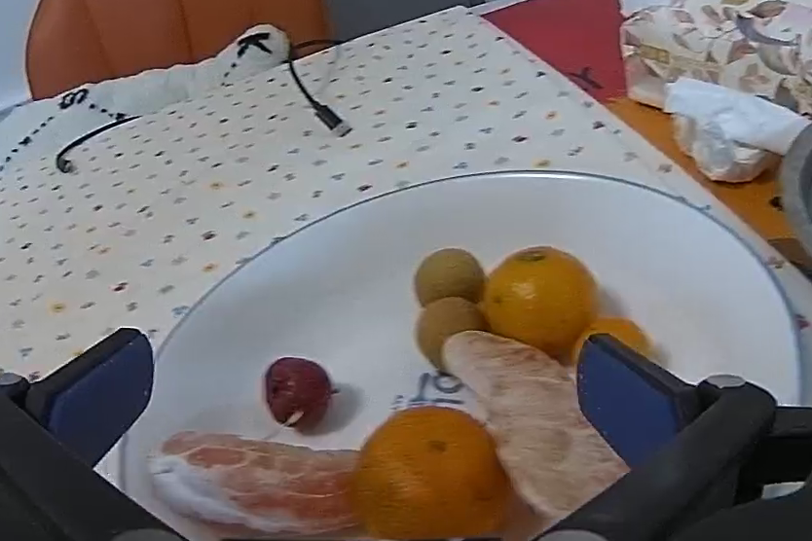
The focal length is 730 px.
Query: The white plate located at (712, 243) is fixed in place; which horizontal direction should the small red fruit located at (298, 391) be shifted to reach it?
Result: right
Query: I need the larger orange located at (538, 296) at the small red fruit located at (298, 391). Do I move it left or right in the picture?
Result: left
Query: Would a person carrying the mandarin located at (427, 473) over to the small red fruit located at (298, 391) have to move it toward the right or the left side of the photo?
Result: left
Query: Judging by the image, which way, down or up, should the white plate located at (712, 243) go to reach the mandarin located at (427, 473)?
Result: down
Query: In the displayed image, does the larger orange located at (538, 296) lie down or up relative to the small red fruit located at (298, 391)?
Result: up
